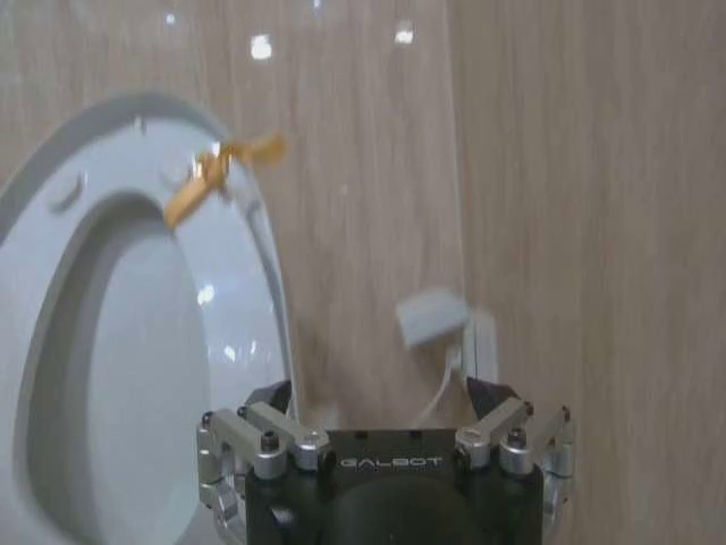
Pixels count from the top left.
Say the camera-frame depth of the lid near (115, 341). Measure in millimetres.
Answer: Roughly 436 millimetres
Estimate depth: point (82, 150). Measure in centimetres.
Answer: Roughly 45.5 centimetres
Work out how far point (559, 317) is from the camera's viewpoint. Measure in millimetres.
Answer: Roughly 384 millimetres
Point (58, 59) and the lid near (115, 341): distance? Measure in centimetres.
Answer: Roughly 49.4 centimetres
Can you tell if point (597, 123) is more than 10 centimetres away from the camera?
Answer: Yep
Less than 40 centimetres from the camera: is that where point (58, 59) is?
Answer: Nope
